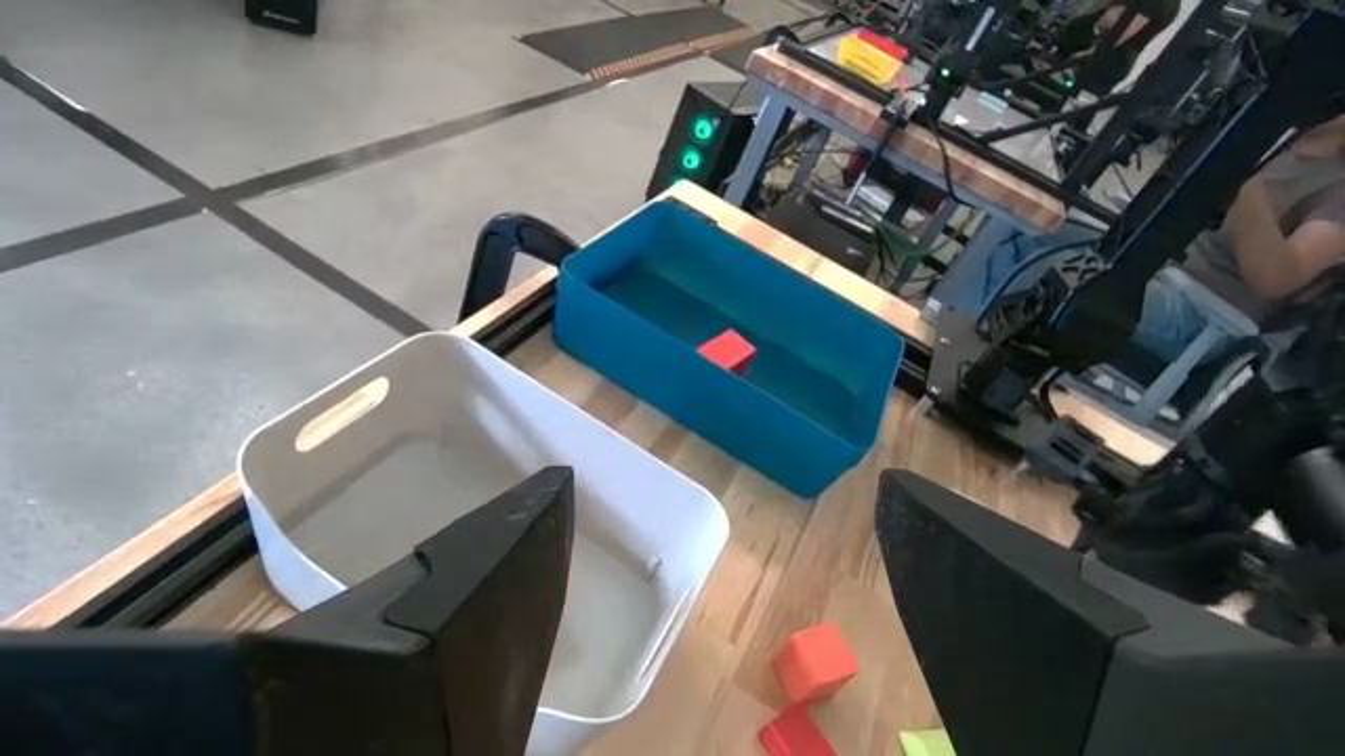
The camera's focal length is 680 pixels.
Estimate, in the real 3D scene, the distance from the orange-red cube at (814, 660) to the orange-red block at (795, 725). 3.4 centimeters.
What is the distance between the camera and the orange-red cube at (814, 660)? 36.1 centimeters.
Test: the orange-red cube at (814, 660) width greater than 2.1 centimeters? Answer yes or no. Yes.
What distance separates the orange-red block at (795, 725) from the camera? 35.2 centimeters.
